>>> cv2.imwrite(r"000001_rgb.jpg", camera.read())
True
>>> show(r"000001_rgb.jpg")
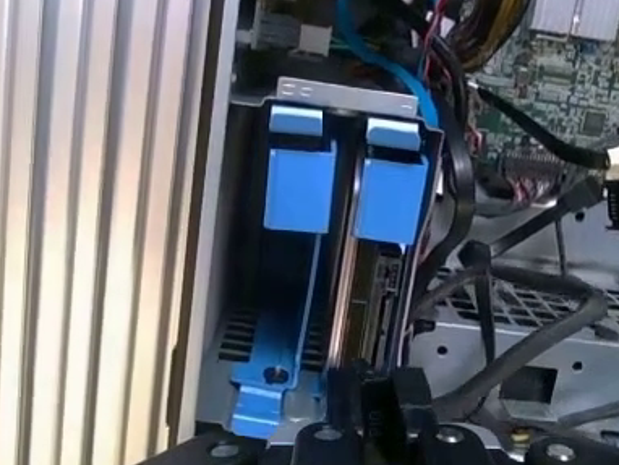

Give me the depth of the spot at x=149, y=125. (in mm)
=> 354 millimeters
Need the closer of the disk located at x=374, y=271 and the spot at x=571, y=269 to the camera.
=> the disk located at x=374, y=271
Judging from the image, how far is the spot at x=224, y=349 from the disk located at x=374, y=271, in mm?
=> 91 millimeters
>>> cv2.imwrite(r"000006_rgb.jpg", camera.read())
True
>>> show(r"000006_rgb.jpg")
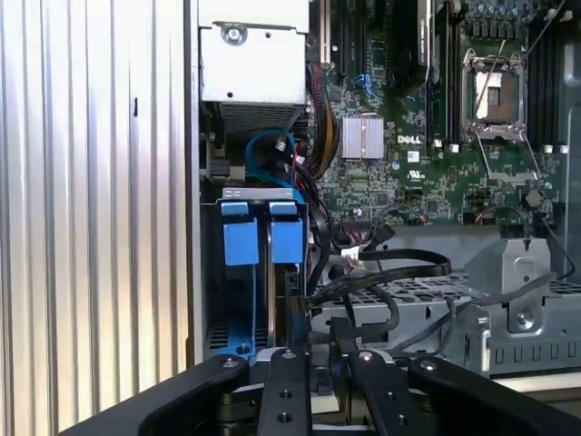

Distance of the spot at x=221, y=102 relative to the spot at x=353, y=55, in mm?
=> 212 millimeters
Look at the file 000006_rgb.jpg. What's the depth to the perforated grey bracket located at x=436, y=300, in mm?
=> 316 millimeters
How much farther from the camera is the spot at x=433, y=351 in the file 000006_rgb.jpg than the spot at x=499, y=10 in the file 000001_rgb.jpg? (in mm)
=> 56 millimeters
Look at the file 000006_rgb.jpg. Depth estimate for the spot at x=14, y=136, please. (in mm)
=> 341 millimeters
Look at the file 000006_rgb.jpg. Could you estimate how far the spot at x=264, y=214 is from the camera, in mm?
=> 232 millimeters
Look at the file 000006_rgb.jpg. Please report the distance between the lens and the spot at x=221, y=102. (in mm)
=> 211 millimeters
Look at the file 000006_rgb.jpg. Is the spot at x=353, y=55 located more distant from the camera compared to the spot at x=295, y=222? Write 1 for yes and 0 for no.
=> 1
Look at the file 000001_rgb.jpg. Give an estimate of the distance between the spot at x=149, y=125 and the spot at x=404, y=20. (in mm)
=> 164 millimeters
